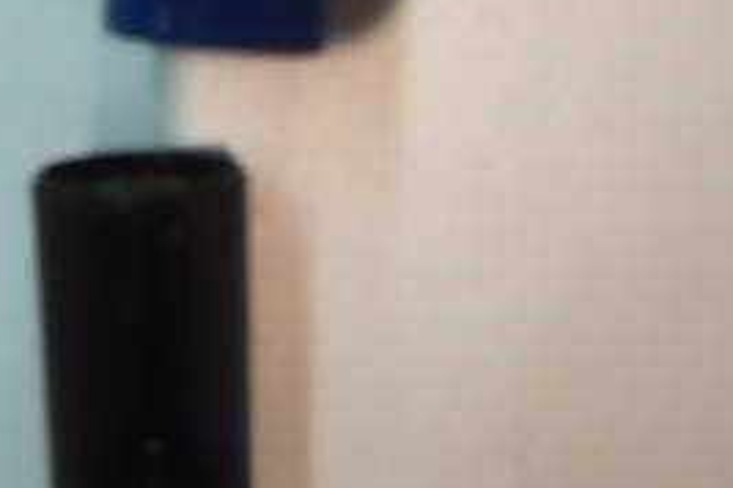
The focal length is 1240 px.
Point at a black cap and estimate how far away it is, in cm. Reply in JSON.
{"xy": [138, 228], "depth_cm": 7.8}
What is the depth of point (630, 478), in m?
0.104
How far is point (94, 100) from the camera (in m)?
0.093
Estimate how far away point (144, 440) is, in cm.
8.1
